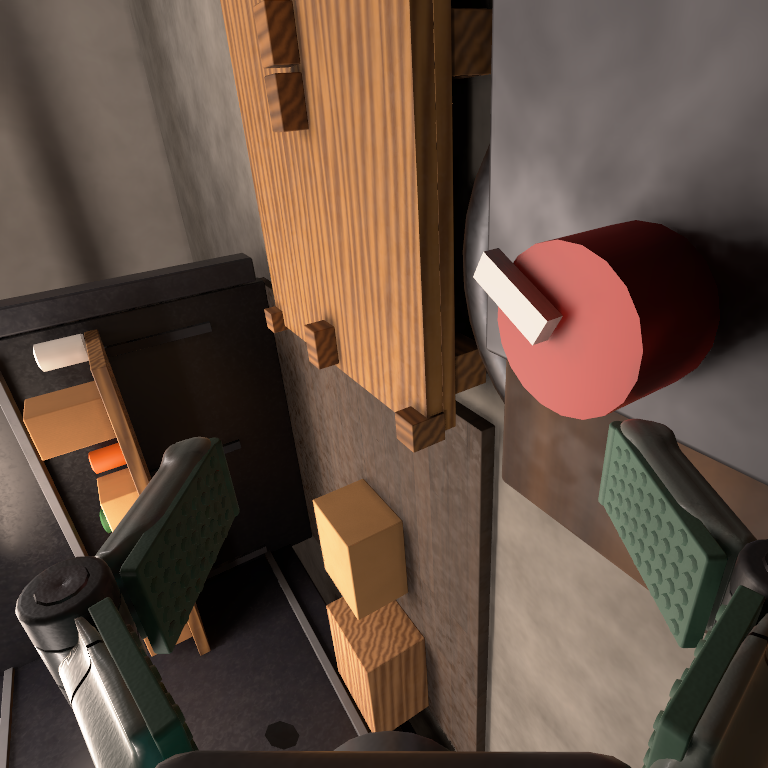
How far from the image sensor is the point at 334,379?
2689 mm

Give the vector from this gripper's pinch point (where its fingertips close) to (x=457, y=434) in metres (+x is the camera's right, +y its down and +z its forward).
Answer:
(0.247, 0.153, 1.646)

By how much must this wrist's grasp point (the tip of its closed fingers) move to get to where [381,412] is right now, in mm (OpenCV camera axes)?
(-19, 105, 2155)

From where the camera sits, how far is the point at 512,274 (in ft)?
0.494

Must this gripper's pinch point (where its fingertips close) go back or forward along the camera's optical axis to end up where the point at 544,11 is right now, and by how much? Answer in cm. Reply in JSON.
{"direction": "forward", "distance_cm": 2.1}

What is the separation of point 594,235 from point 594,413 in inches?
1.91

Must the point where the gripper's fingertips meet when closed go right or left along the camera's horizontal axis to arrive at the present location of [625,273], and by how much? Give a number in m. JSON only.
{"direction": "right", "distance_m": 0.052}

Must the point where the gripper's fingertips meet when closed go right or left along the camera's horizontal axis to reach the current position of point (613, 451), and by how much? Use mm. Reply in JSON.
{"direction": "right", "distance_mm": 48}

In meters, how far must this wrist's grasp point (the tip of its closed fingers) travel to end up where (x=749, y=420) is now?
0.093

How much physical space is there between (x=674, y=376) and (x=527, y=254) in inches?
2.08

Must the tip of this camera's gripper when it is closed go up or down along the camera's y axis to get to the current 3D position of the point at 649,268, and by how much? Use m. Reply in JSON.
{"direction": "up", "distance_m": 0.050}

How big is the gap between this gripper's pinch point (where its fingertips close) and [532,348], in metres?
0.055

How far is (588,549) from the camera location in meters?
1.463

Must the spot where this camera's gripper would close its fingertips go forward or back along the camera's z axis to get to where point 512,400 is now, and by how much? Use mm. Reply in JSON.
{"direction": "forward", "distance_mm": 110}

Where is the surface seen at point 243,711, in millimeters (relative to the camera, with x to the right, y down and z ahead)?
(-828, 1930, 3032)

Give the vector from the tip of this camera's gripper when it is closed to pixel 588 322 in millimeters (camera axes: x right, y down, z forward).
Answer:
(47, -38, 2)

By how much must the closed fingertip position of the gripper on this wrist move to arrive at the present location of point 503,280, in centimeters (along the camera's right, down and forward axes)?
(2.8, -5.2, 1.7)

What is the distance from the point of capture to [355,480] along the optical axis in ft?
9.474

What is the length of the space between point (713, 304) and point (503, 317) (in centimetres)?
5.7

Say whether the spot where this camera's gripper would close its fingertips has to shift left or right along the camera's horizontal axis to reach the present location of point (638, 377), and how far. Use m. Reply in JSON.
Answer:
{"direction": "right", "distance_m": 0.056}
